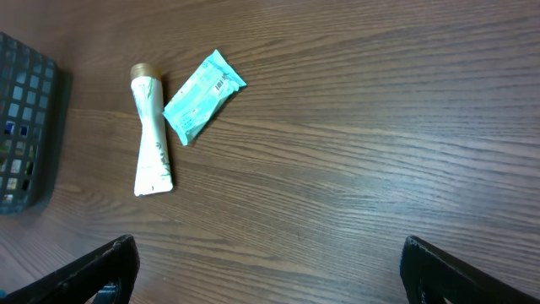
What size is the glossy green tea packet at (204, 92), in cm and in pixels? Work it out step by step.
Real span ≈ 12.5 cm
Edge pixels: (172, 126), (230, 67)
Span in the image = √((230 - 172)² + (126 - 67)²) = 83 px
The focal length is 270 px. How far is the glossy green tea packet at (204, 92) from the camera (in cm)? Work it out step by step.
Distance = focal length × real span / span in the image = 270 × 12.5 / 83 = 40.7 cm
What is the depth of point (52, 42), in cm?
76.1
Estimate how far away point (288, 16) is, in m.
0.387
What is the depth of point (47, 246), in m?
0.557
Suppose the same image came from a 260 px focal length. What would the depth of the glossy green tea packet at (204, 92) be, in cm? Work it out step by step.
Distance = focal length × real span / span in the image = 260 × 12.5 / 83 = 39.2 cm
